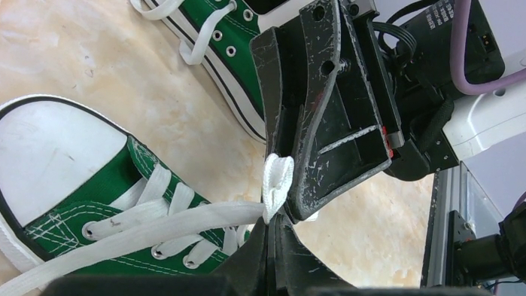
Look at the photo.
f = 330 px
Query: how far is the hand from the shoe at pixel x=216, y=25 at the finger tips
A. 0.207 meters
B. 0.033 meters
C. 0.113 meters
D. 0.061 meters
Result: A.
